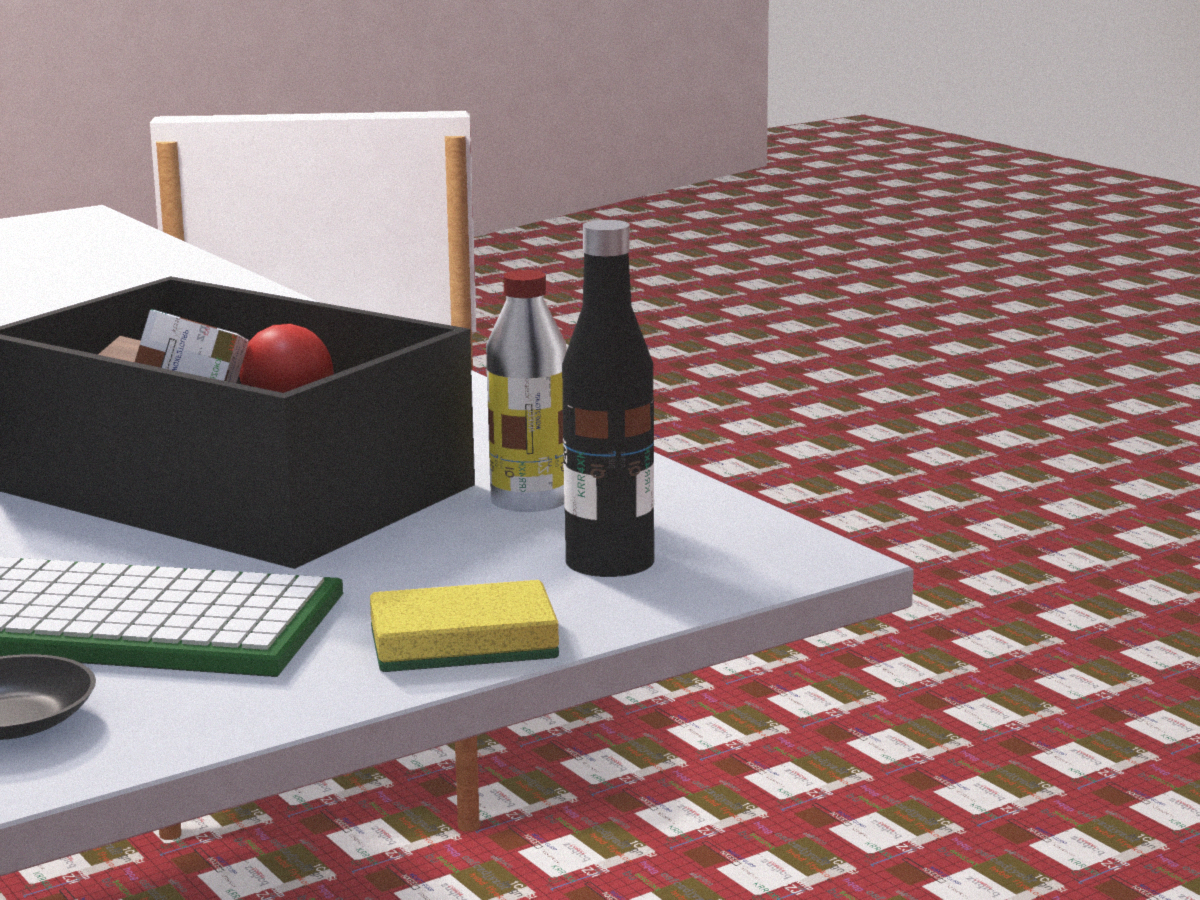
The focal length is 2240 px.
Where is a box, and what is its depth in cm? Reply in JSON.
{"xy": [191, 347], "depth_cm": 158.3}
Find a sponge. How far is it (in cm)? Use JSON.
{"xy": [463, 625], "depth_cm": 134.3}
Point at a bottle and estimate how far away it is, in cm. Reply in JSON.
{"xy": [608, 418], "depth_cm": 144.6}
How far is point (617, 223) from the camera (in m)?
1.439
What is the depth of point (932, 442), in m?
4.313
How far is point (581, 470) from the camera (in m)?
1.463
